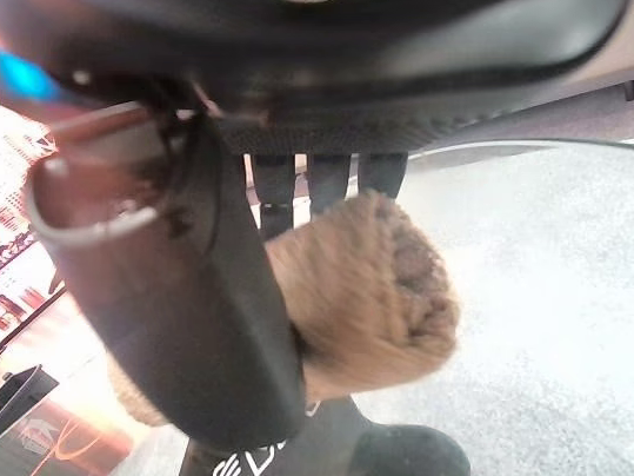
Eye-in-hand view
What's the range from the camera to the surface at column 222, row 381? No need to be exact. Reply in plain English.
That's 0.07 metres.
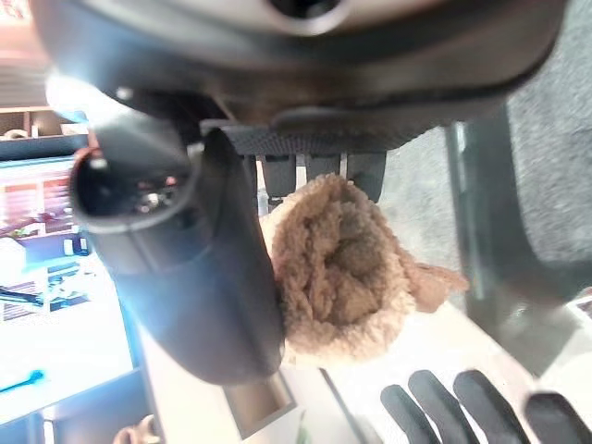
What's the range from the camera to the surface at column 258, row 342? No need to be exact. Reply in plain English.
That's 0.08 metres.
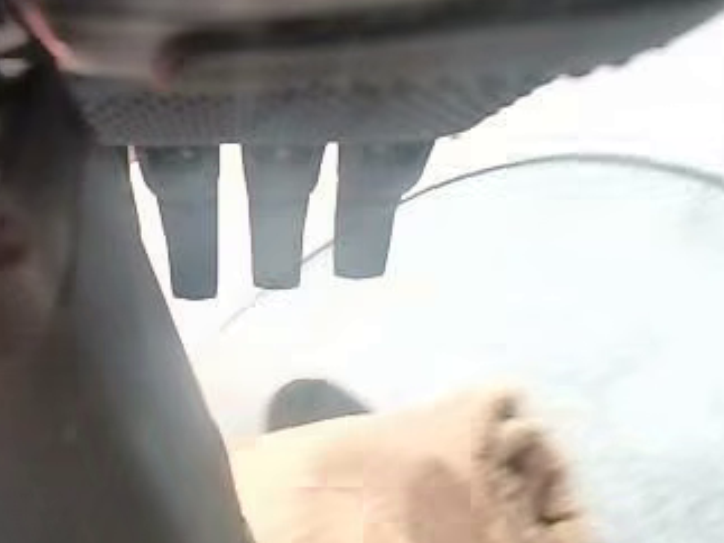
What's the range from the camera to the surface at column 655, row 420? No need to be exact. Reply in plain English.
That's 0.31 metres.
